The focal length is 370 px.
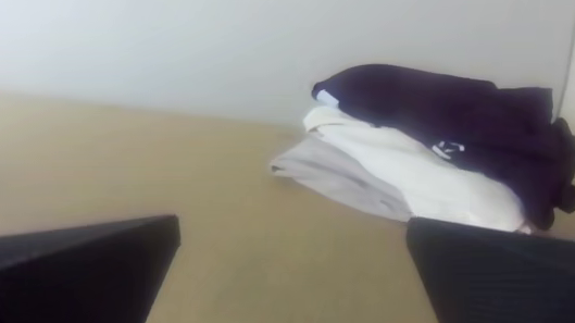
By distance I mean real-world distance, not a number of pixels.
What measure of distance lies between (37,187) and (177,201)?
0.166 m

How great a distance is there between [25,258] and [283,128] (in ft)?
1.673

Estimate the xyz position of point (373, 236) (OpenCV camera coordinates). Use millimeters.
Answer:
(78, 69, 331)

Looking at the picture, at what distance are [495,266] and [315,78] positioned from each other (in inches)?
27.16

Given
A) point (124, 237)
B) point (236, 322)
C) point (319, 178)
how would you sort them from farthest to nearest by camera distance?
point (319, 178)
point (236, 322)
point (124, 237)

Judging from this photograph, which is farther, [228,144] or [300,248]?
[228,144]

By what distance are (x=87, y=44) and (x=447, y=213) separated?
0.826 meters

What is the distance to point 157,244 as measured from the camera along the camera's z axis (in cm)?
9.4

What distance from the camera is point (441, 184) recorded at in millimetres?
311

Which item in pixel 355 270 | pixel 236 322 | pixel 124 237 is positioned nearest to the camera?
pixel 124 237

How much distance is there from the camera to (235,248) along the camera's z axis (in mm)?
304

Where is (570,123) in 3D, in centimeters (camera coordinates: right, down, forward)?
(66.2, -7.5, 69.0)

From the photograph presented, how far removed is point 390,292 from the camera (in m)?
0.267

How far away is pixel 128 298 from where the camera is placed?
3.11 inches

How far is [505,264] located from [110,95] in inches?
35.07

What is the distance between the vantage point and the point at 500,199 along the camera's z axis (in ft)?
0.892

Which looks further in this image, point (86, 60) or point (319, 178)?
point (86, 60)

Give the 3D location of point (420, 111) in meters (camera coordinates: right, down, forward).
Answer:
(0.140, -0.051, 0.375)

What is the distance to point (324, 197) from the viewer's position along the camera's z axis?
0.387 metres

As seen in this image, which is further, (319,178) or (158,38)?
(158,38)

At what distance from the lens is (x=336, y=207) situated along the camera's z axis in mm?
373

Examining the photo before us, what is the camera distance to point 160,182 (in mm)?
386

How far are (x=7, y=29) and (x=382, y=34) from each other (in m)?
0.975
